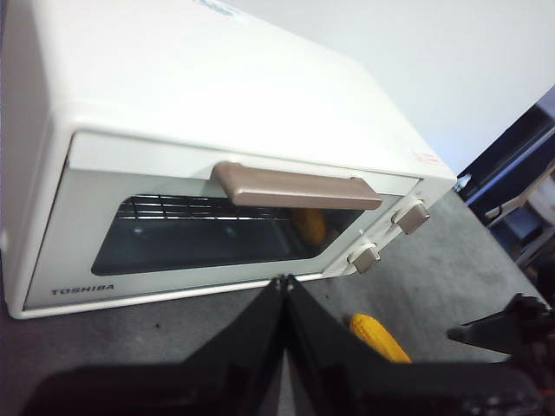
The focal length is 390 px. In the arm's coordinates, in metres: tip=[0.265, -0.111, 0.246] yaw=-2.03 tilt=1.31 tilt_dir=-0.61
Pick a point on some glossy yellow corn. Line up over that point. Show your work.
Glossy yellow corn: at (365, 327)
Going straight down, the gripper lands at: (246, 349)
Offset right in the picture ≈ 0.224 m
Offset up in the picture ≈ 0.198 m
Picture right, in the arm's axes = (cos(yaw), sin(yaw)) = (cos(-2.03), sin(-2.03)) = (-0.443, -0.896)
Picture up, in the arm's axes = (-sin(yaw), cos(yaw)) = (0.896, -0.443)
Move = offset right · picture right + offset up · picture up = 0.224 · (-0.443, -0.896) + 0.198 · (0.896, -0.443) = (0.078, -0.288) m
Target = tip + move = (0.265, -0.111) + (0.078, -0.288) = (0.343, -0.399) m
Distance to move = √(0.078² + (-0.288)²) = 0.298 m
Lined up already (within 0.02 m)? 0.298 ≥ 0.02, so no
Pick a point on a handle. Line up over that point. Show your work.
Handle: at (249, 186)
Going straight down, the gripper lands at: (246, 349)
Offset right in the picture ≈ -0.004 m
Offset up in the picture ≈ 0.105 m
Picture right, in the arm's axes = (cos(yaw), sin(yaw)) = (cos(-2.03), sin(-2.03)) = (-0.443, -0.896)
Picture up, in the arm's axes = (-sin(yaw), cos(yaw)) = (0.896, -0.443)
Move = offset right · picture right + offset up · picture up = -0.004 · (-0.443, -0.896) + 0.105 · (0.896, -0.443) = (0.096, -0.043) m
Target = tip + move = (0.265, -0.111) + (0.096, -0.043) = (0.361, -0.154) m
Distance to move = √(0.096² + (-0.043)²) = 0.105 m
Lined up already (within 0.02 m)? 0.105 ≥ 0.02, so no
